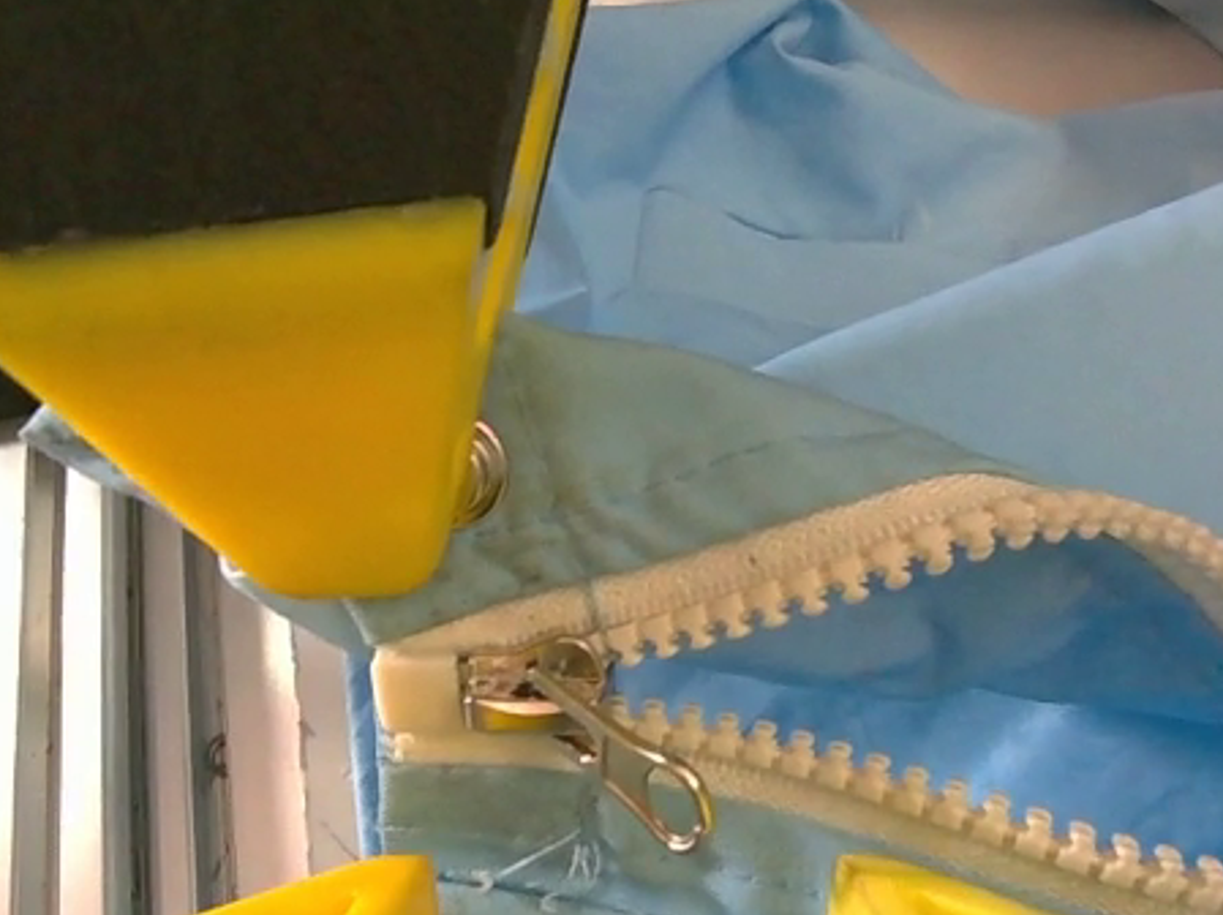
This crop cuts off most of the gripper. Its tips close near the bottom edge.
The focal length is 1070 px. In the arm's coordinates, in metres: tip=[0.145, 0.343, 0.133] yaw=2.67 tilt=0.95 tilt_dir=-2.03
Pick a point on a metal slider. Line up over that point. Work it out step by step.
Metal slider: at (507, 695)
Spot straight below the gripper: (633, 910)
Gap right in the picture ≈ -0.011 m
Gap up in the picture ≈ 0.016 m
Picture right, in the arm's axes = (cos(yaw), sin(yaw)) = (cos(2.67), sin(2.67)) = (-0.891, 0.454)
Picture up, in the arm's axes = (-sin(yaw), cos(yaw)) = (-0.454, -0.891)
Move = gap right × picture right + gap up × picture up = -0.011 × (-0.891, 0.454) + 0.016 × (-0.454, -0.891) = (0.003, -0.019) m
Target = tip + move = (0.145, 0.343) + (0.003, -0.019) = (0.148, 0.324) m
Length of the move = √(0.003² + (-0.019)²) = 0.019 m
Lined up already (within 0.02 m)? 0.019 < 0.02, so yes
